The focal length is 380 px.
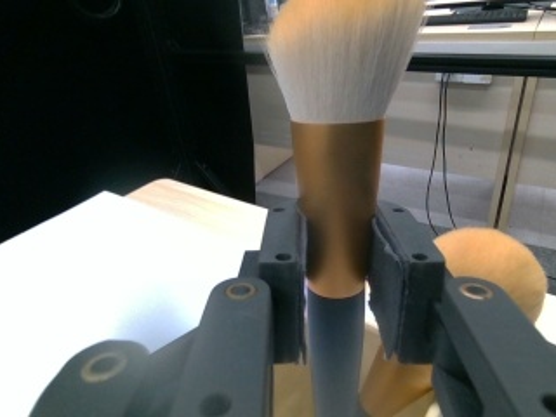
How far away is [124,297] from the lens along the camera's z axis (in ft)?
1.291

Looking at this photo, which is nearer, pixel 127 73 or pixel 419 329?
pixel 419 329

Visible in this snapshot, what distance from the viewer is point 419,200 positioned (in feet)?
4.888

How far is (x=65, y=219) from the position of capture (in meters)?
0.550

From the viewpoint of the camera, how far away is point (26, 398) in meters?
0.308

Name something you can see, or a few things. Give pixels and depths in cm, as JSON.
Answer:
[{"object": "makeup brush", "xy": [337, 186], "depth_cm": 7.7}]

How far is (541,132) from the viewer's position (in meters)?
1.135

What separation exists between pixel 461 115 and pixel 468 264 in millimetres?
1278

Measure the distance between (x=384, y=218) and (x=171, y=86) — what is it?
1534 mm

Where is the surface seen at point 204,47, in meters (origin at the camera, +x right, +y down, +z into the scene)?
(-0.256, -0.564, 1.338)

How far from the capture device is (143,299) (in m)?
0.388

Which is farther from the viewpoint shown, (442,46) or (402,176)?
(402,176)

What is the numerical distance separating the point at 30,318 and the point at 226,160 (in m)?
1.183

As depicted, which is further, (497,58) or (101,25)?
(101,25)

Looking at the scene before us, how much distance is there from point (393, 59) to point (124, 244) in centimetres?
46.4

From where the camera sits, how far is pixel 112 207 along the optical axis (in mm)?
565

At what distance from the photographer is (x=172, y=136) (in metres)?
1.586

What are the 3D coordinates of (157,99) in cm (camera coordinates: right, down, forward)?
(-49.0, -44.4, 157.3)
